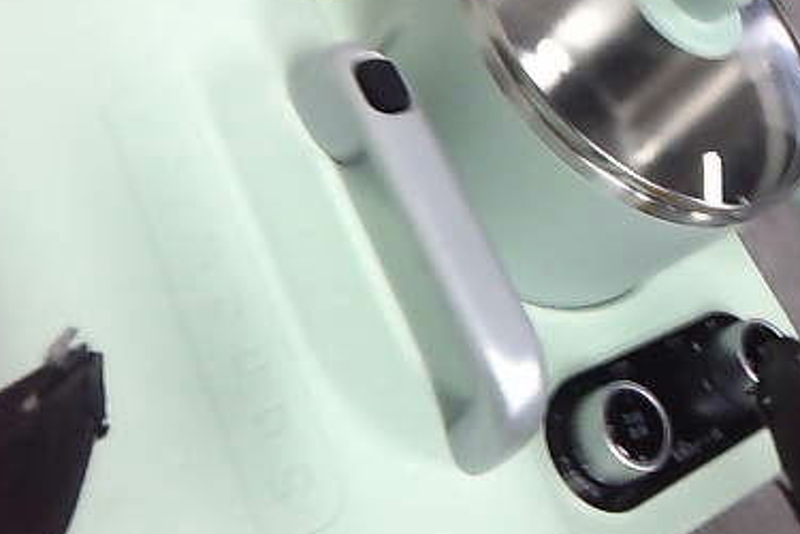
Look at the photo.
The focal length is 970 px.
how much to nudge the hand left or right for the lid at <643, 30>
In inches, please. Right 2.8 in.
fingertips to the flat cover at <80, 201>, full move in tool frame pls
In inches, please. Left 4.1 in, then down 1.8 in, then forward 6.0 in.
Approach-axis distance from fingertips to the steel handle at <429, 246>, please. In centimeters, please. 15.2 cm.
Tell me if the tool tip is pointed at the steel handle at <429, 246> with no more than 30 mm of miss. No.
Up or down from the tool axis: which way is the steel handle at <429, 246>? Down.
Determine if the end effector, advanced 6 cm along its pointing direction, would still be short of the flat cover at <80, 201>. Yes.
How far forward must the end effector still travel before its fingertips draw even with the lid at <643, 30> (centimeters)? 22.4 cm.
